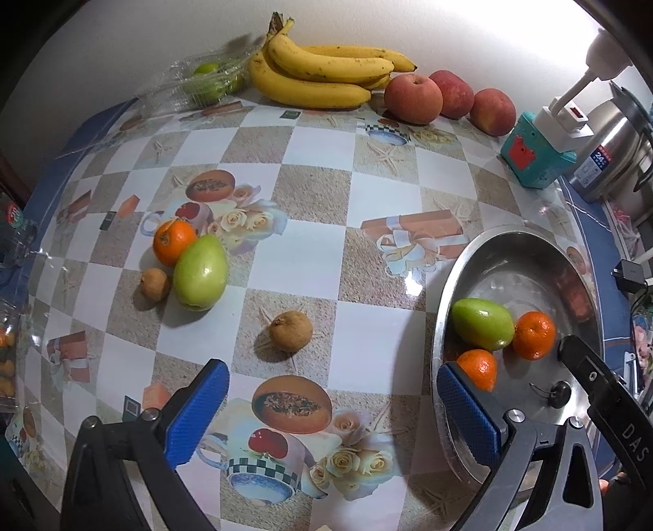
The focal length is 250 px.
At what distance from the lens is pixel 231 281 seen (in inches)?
7.05

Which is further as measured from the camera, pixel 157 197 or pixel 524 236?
pixel 157 197

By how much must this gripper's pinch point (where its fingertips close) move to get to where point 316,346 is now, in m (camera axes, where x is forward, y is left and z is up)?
(0.037, 0.009, -0.006)

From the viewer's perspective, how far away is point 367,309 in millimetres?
178

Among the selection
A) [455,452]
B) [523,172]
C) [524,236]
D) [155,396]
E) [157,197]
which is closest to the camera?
[455,452]

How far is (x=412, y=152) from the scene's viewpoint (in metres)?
0.234

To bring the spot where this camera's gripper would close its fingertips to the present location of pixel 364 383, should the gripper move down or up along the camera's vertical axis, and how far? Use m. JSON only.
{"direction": "down", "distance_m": 0.030}

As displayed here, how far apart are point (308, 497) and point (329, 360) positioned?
10.5 centimetres

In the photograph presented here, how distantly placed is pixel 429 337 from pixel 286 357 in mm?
105

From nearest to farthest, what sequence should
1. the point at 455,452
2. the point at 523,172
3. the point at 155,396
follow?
the point at 455,452, the point at 155,396, the point at 523,172

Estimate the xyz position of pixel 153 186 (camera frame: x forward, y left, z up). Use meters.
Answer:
(0.206, 0.193, 0.110)

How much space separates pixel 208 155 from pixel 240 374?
222mm

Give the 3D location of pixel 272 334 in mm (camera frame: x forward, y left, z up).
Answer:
(150, 36, -29)

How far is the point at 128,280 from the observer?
6.80 inches

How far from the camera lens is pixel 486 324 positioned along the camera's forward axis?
14.6 centimetres

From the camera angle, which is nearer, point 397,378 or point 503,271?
point 397,378

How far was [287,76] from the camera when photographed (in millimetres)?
228

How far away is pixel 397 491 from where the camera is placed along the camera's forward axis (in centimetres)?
13.3

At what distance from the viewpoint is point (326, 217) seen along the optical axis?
201 mm

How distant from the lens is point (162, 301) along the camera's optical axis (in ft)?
0.556

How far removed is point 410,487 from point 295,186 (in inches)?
10.40

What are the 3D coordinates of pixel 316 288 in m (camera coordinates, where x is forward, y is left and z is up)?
(0.181, 0.011, 0.000)

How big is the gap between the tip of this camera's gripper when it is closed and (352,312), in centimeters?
5.2

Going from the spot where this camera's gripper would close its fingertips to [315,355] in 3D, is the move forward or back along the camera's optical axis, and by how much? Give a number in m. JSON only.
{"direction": "forward", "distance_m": 0.035}

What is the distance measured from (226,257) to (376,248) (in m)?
0.114

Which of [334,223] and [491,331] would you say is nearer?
[491,331]
